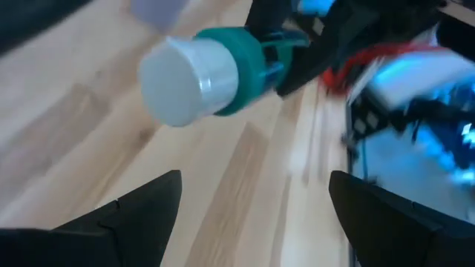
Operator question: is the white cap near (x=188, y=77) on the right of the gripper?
No.

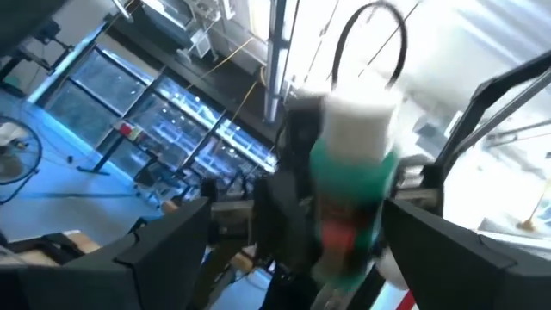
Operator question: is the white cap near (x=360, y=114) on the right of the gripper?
Yes.

